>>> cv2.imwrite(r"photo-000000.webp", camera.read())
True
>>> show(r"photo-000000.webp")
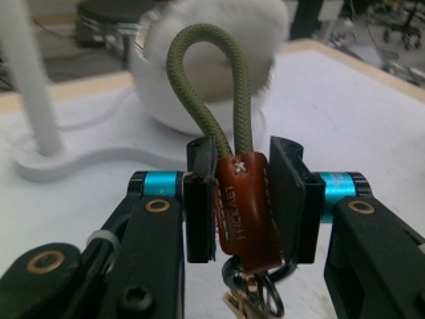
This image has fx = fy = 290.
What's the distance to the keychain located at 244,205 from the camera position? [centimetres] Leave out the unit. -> 9.5
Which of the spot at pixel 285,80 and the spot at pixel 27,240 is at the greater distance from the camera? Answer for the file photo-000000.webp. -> spot at pixel 285,80
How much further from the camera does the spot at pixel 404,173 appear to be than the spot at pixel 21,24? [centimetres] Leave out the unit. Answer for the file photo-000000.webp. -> 12.8
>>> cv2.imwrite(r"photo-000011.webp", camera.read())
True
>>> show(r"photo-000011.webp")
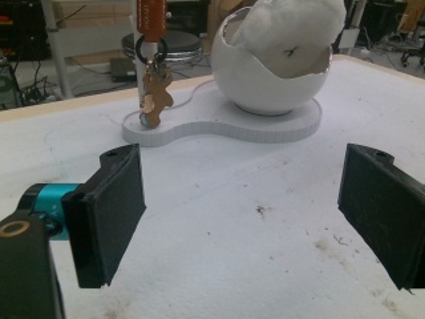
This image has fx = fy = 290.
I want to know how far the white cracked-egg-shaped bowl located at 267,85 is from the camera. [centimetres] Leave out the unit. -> 29.2
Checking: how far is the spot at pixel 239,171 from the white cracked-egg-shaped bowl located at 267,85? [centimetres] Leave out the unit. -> 9.5
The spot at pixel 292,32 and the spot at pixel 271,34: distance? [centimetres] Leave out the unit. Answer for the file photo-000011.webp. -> 2.6
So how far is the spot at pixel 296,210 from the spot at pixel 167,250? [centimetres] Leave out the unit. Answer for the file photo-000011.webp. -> 10.8
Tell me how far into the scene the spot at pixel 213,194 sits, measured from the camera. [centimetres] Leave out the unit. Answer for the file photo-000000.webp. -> 8.4
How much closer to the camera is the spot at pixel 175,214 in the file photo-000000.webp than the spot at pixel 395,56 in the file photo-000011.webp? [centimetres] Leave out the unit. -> 316.2
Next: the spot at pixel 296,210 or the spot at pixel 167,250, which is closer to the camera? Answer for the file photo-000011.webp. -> spot at pixel 167,250
